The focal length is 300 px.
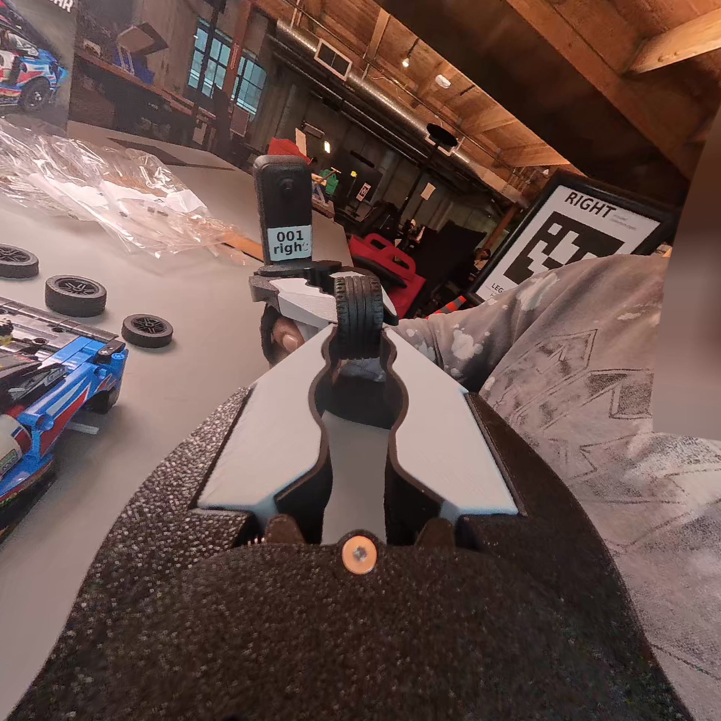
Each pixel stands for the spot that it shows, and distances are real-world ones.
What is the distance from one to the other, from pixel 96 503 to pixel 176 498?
17.9 cm

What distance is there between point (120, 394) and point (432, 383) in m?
0.27

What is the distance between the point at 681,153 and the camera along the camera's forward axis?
137.05 inches

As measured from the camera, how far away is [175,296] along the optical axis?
0.40 meters

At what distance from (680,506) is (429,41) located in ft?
14.41

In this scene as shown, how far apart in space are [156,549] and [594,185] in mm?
793

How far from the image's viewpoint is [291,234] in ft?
0.88

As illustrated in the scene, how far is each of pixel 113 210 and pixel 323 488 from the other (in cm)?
54.8

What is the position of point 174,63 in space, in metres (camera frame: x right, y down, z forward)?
(-2.317, -3.704, 3.775)

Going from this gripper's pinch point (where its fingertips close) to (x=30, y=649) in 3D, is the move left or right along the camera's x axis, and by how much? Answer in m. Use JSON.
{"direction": "left", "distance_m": 0.142}

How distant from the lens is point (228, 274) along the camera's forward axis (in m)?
0.53

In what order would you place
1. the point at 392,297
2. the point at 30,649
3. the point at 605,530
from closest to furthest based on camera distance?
the point at 30,649
the point at 605,530
the point at 392,297

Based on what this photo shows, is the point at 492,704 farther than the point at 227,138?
No

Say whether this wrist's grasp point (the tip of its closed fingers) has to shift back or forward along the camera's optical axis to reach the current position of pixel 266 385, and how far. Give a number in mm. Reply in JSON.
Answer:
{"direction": "back", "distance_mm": 56}

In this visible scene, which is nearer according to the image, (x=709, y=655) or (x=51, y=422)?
(x=709, y=655)

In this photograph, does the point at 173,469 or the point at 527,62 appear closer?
the point at 173,469

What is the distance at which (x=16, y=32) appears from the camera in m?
0.40

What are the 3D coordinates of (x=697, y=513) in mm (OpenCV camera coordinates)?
(173, 79, 155)

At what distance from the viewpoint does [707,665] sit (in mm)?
133

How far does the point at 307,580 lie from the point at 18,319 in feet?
0.90

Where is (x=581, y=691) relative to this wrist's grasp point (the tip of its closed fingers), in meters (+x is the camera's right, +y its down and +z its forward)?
(0.028, 0.057, -0.114)

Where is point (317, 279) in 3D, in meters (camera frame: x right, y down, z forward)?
(-0.035, -0.066, 0.248)

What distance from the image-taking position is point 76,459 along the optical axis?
19.6 centimetres

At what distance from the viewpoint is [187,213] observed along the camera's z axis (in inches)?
21.51

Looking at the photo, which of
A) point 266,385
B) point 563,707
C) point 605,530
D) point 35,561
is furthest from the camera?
point 605,530

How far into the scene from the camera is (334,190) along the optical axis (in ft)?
15.67

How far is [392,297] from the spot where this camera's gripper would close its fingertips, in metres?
1.11
